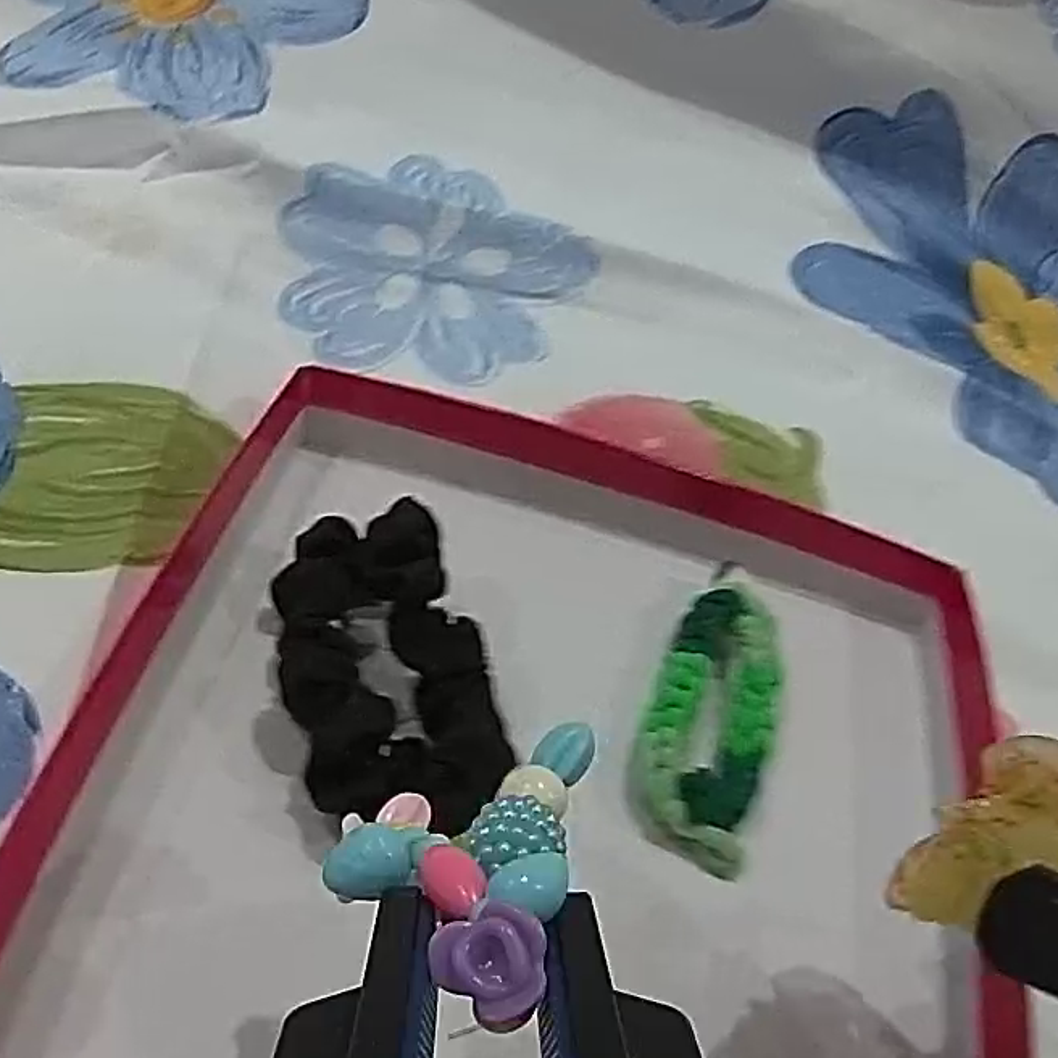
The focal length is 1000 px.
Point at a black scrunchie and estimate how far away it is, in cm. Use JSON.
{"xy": [460, 753], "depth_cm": 22.0}
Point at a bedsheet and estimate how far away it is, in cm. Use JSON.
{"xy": [65, 26], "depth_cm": 30.3}
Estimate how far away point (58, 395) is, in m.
0.257
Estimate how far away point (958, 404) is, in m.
0.377
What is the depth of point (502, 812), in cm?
13.2
